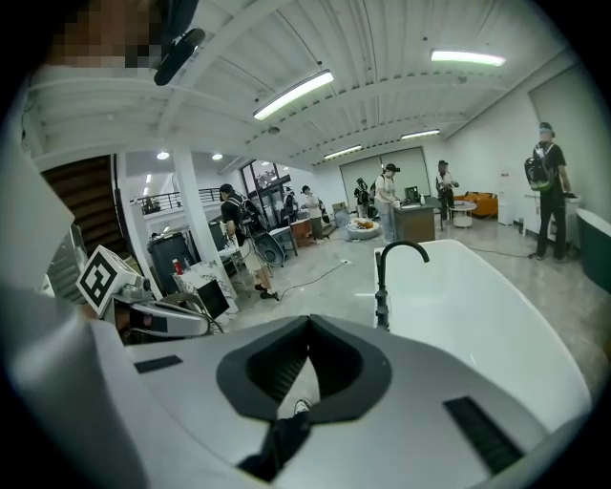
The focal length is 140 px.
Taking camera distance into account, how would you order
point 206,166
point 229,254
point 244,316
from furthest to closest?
1. point 206,166
2. point 229,254
3. point 244,316

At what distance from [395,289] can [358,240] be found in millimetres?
2458

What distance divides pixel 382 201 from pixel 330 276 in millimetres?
1697

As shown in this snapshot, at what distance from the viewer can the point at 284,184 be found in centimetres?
560.0

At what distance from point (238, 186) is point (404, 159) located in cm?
700.5

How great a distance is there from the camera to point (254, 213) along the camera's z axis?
1.64 m

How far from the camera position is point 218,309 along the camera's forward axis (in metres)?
1.49

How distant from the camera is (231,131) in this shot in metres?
2.08

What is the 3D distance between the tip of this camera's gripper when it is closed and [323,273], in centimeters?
225.8

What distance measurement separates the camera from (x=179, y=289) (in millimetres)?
1334

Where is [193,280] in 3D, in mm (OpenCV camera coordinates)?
(-1257, 372, 1302)

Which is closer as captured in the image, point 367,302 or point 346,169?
point 367,302

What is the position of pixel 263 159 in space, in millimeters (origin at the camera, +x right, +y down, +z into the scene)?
(-1178, -2292, 3360)

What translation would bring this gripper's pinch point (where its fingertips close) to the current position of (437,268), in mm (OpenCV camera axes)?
(1081, 136, 852)

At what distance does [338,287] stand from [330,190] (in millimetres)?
4883

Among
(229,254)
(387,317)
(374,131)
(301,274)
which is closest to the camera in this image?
(387,317)

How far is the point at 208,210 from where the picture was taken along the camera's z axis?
19.605 ft

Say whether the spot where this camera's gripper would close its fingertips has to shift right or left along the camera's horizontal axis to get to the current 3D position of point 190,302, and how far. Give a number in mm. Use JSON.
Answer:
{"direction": "left", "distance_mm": 1277}

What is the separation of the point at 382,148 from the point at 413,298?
5.72m

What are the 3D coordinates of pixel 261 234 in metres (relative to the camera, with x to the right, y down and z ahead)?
(-0.583, -0.143, 1.707)

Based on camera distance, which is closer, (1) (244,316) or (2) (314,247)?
(1) (244,316)

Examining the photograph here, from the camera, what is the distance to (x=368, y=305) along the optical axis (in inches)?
53.22

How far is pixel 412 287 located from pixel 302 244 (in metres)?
3.40

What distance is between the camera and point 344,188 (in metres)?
5.53

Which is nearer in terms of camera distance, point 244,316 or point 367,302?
point 367,302

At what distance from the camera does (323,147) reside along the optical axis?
4.01m

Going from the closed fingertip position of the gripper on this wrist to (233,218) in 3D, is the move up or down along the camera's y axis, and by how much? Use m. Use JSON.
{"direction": "up", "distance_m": 0.378}
